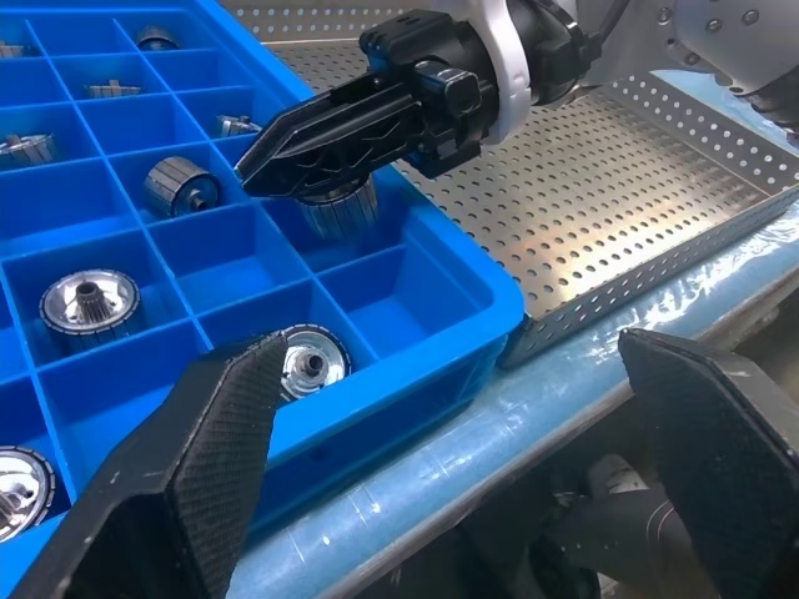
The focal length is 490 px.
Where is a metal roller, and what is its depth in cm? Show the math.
Pixel: (181, 187)
Edge pixels: (147, 193), (214, 177)
Size in pixels = √((214 − 147)² + (193 − 177)²) = 69 px
Actual size ≈ 3.4 cm
Depth = focal length × actual size / size in pixels = 490 × 3.4 / 69 = 24.1 cm
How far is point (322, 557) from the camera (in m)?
0.18
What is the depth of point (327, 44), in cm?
52.1
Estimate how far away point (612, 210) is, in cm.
40.6
